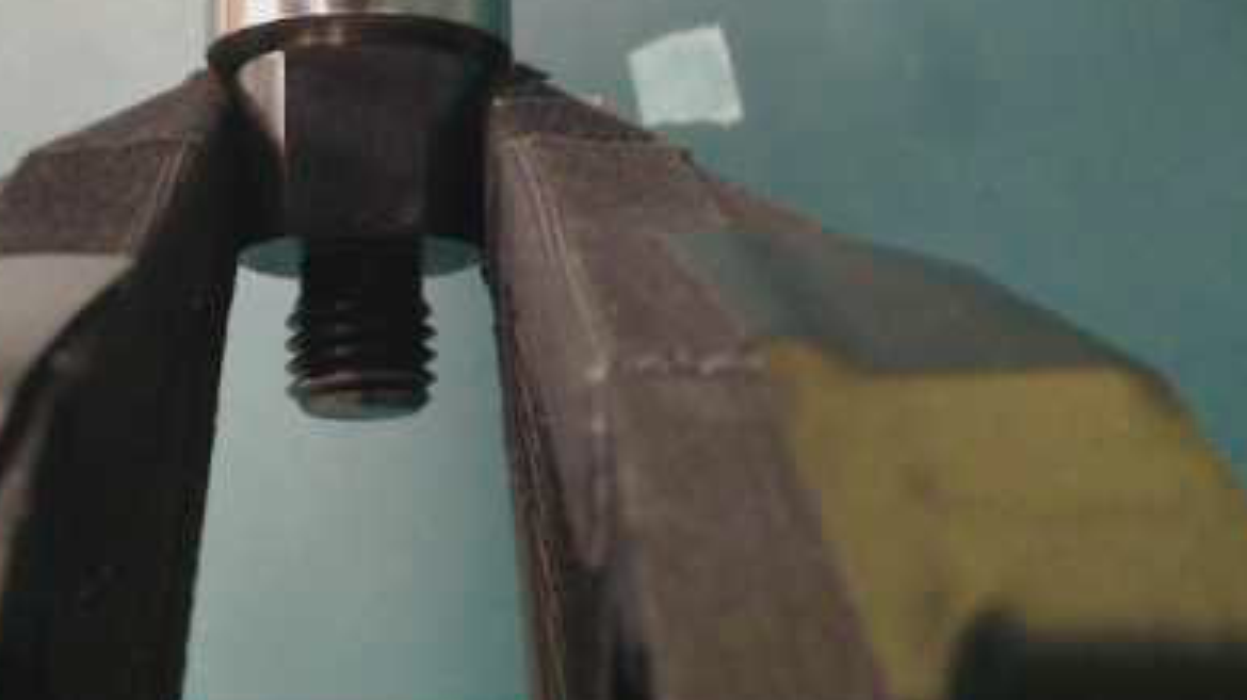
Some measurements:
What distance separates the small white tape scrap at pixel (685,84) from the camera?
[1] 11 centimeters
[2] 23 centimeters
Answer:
2
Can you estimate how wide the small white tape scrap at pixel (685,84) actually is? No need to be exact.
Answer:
1 centimeter
